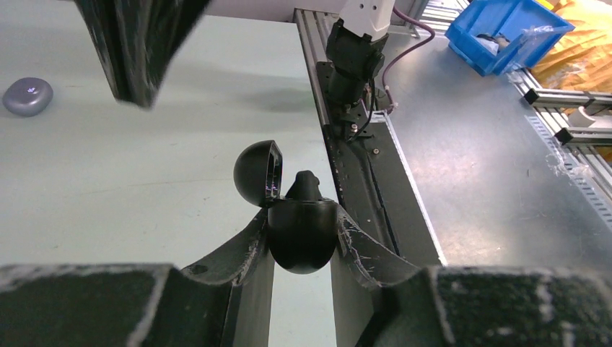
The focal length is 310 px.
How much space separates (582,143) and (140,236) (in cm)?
82.9

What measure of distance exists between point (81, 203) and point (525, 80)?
3.038 feet

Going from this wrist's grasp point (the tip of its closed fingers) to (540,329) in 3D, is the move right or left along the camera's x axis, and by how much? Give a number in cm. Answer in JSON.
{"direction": "right", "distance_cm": 2.4}

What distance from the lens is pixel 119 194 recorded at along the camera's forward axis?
395 mm

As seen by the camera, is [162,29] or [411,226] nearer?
[162,29]

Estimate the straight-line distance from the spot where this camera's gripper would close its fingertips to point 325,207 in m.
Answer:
0.043

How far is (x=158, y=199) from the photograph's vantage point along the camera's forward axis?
401mm

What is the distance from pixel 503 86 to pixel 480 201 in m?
0.375

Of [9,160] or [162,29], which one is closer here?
[162,29]

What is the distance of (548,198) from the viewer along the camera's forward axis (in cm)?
53.4

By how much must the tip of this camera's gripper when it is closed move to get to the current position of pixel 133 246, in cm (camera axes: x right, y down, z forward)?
(-20.2, 6.6, 21.1)

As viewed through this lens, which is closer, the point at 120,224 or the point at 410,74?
the point at 120,224

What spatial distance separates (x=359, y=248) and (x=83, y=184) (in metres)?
0.428

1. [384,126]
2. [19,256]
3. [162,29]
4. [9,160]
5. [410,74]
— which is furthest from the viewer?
[410,74]

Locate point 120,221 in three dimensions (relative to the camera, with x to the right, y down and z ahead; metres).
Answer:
(-0.229, 0.058, 0.375)

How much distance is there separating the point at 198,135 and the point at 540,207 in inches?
22.53

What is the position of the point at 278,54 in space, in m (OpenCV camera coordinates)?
(-0.061, -0.241, 0.629)

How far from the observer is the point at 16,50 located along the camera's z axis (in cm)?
50.1

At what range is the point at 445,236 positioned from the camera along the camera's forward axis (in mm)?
448

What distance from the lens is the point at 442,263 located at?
420 millimetres

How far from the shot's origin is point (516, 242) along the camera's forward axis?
466mm

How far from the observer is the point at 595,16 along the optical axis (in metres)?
1.044

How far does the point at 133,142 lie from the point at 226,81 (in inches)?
7.65

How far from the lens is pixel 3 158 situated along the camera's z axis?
0.392 m

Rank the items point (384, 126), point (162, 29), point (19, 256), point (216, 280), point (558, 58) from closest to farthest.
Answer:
point (216, 280)
point (162, 29)
point (19, 256)
point (384, 126)
point (558, 58)

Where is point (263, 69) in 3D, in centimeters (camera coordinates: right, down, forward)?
(-8.5, -19.8, 59.2)

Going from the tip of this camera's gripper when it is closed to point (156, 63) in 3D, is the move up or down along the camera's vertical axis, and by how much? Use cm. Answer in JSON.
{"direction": "up", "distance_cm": 7.1}
